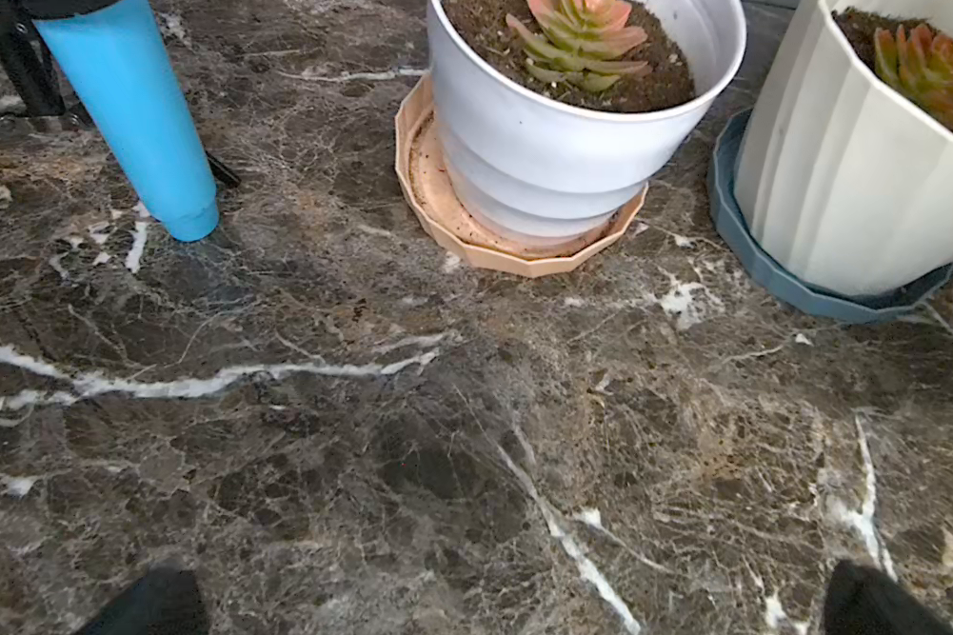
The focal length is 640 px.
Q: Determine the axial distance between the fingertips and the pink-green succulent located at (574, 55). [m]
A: approx. 0.205 m
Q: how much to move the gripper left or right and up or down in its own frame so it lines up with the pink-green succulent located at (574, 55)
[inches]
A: 1.0 in to the right; 1.1 in up
